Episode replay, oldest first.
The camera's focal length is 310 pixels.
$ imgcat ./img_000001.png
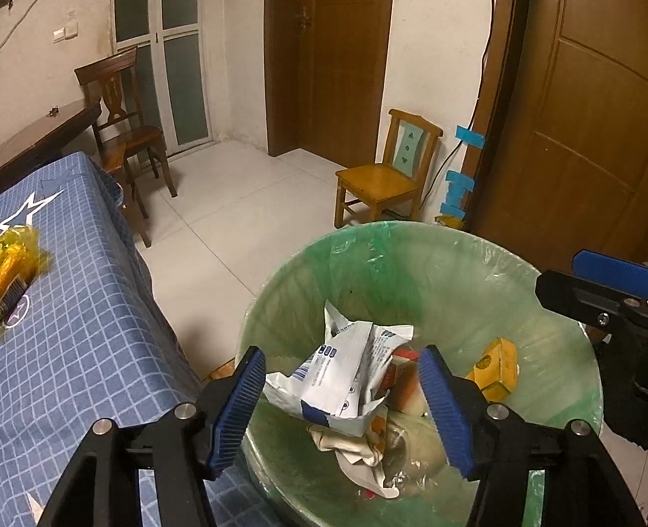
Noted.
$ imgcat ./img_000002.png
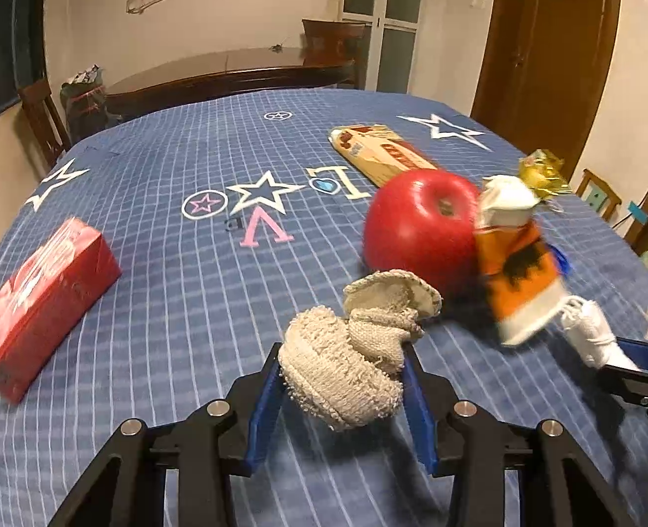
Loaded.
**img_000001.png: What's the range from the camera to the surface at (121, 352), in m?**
0.137m, roughly.

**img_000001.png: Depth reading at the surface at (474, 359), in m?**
I'd estimate 0.234m.

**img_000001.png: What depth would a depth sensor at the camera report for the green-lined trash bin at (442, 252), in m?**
Somewhere near 0.230m.

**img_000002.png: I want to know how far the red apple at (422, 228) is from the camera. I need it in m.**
It's about 0.143m away.

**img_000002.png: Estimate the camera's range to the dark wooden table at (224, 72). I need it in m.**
Estimated at 0.766m.

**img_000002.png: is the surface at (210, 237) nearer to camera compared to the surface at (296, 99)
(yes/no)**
Yes

